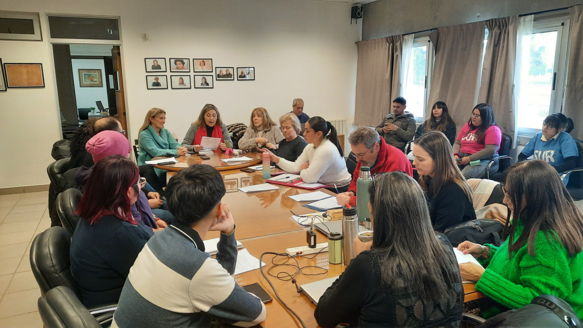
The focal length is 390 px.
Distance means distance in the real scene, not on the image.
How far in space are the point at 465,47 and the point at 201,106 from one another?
13.9 feet

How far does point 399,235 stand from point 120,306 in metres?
0.94

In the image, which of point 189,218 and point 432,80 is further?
point 432,80

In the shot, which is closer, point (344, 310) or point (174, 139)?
point (344, 310)

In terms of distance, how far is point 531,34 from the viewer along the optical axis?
4812mm

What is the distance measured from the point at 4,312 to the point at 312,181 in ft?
8.17

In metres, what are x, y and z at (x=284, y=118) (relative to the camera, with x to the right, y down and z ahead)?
(-0.08, -0.50, 4.28)

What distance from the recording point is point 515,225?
1596 millimetres

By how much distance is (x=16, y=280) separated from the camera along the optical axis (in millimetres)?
3254

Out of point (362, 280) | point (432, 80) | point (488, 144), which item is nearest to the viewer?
point (362, 280)

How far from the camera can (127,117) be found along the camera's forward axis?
631 centimetres

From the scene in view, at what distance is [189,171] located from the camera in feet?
4.61

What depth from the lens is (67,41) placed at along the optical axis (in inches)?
228

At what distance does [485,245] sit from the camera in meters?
1.93

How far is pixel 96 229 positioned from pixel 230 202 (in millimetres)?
1311

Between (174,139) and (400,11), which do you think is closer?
(174,139)

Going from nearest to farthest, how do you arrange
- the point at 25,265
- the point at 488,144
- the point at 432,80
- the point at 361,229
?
1. the point at 361,229
2. the point at 25,265
3. the point at 488,144
4. the point at 432,80

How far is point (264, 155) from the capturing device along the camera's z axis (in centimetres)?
361

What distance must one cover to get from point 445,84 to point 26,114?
20.5 feet

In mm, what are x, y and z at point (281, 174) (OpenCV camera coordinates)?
(-91, 102, 3695)

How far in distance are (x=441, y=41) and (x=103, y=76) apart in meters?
9.03

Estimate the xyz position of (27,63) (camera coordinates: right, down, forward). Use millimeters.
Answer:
(-3809, -1452, 5637)

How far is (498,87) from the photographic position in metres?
5.07
